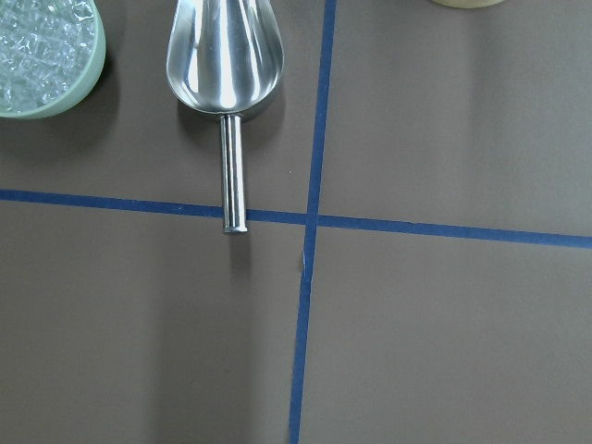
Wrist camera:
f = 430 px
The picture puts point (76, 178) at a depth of 38.6 centimeters.
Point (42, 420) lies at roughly 37.4 centimeters from the camera.
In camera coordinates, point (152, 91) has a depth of 38.9 centimeters.
